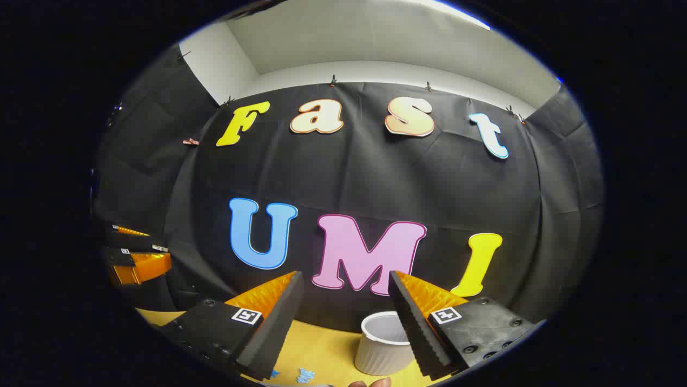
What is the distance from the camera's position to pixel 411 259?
0.46 m

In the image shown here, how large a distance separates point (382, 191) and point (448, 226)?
0.24 meters

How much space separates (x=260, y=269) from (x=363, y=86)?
2.970ft

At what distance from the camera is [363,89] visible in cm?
59.6

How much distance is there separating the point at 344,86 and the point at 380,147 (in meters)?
0.38

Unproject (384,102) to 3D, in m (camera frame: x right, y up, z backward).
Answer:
(0.156, 0.401, -0.570)

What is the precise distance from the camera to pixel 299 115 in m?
0.60

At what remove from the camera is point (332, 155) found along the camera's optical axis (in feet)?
1.81

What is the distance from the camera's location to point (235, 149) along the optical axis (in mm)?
602

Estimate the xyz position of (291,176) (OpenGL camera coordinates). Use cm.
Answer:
(-17.3, 6.4, -55.4)

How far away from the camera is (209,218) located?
0.56m

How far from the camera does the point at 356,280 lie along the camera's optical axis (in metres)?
0.47

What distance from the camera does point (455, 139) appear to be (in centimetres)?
49.8

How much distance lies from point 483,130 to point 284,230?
0.86 m
